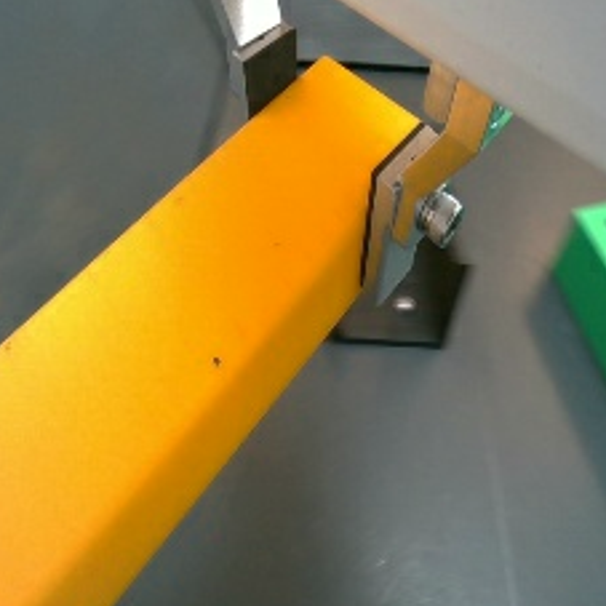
1. Report the depth difference of point (x=559, y=433) with respect to point (x=551, y=604).
That's about 4.6 cm.
2. how about point (x=94, y=41), is it farther than 30 cm from the camera
Reply YES or NO.
YES.
3. Quick one: depth of point (x=351, y=145)?
About 13.7 cm from the camera.
